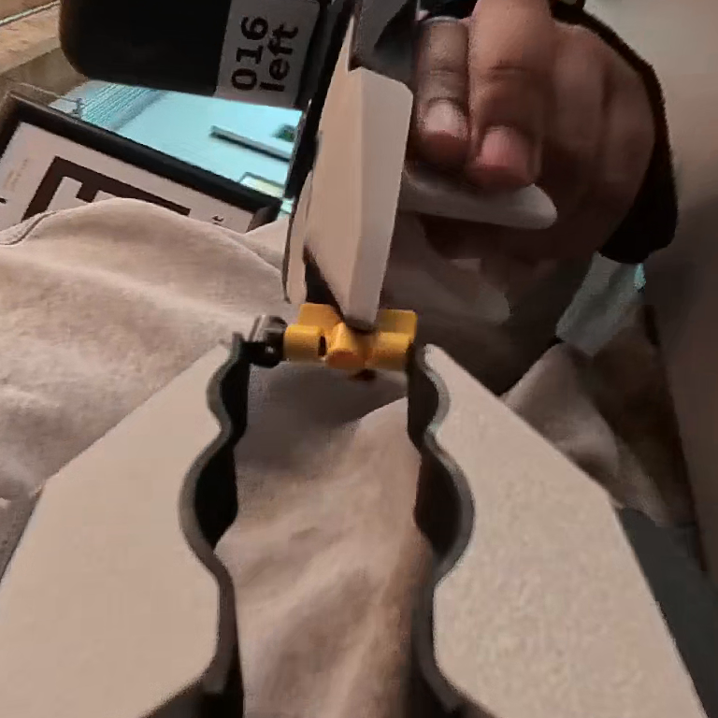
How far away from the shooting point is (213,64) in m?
0.26

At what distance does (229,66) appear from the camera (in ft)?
0.85

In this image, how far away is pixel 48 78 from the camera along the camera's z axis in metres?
4.87

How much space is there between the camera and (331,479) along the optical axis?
28.9cm

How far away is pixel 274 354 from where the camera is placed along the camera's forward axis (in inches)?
5.69

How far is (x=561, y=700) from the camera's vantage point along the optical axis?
68 mm

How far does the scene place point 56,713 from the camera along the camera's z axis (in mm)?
65

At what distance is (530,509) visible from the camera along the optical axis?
92 mm

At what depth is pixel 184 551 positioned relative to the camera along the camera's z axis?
0.08 metres
